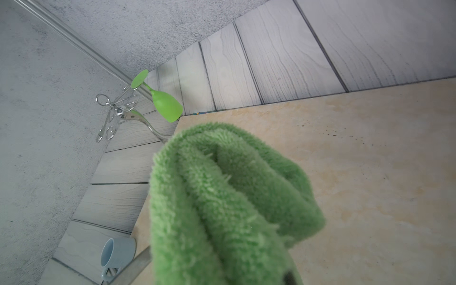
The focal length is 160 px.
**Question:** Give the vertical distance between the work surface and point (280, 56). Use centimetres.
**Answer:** about 12.7 cm

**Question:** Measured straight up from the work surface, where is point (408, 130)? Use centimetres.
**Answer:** about 0.0 cm

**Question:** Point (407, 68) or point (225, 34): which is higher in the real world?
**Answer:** point (225, 34)

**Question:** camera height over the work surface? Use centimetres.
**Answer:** about 39.7 cm

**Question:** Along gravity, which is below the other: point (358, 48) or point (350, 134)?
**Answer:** point (350, 134)

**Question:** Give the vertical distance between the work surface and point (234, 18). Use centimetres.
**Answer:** about 24.1 cm

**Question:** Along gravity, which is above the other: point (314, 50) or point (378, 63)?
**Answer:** point (314, 50)

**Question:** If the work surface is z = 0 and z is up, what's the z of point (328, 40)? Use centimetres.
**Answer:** about 12.6 cm

